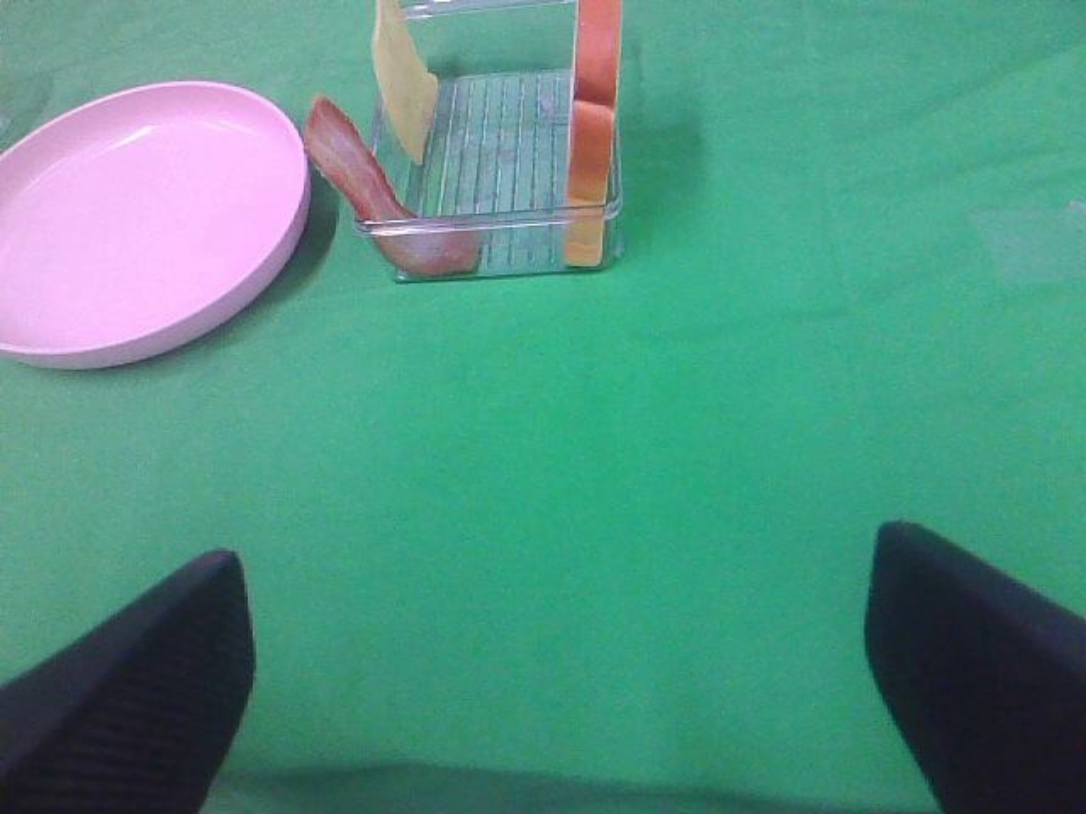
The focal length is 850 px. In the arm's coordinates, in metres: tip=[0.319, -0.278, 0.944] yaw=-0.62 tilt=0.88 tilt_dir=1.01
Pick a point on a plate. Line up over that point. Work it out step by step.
Plate: pixel (156, 202)
Spot straight below the gripper: (564, 754)
Error right in the image: about -0.228 m
Error up in the image: about 0.293 m
Image right, in the arm's axes = (cos(yaw), sin(yaw)) = (cos(-0.62), sin(-0.62)) = (0.814, -0.581)
Image up, in the arm's axes = (-sin(yaw), cos(yaw)) = (0.581, 0.814)
Move = error right * image right + error up * image up = -0.228 * (0.814, -0.581) + 0.293 * (0.581, 0.814) = (-0.015, 0.371) m
Target = tip + move = (0.319, -0.278) + (-0.015, 0.371) = (0.304, 0.093) m
Length of the move = sqrt((-0.015)^2 + 0.371^2) = 0.371 m
Lined up before moving (within 0.02 m)? 0.371 >= 0.02, so no
